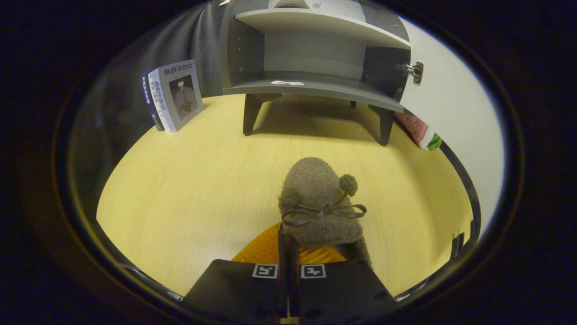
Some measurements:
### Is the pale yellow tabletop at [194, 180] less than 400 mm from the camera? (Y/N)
Y

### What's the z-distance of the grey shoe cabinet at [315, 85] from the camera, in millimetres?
221

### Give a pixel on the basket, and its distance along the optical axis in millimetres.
not visible

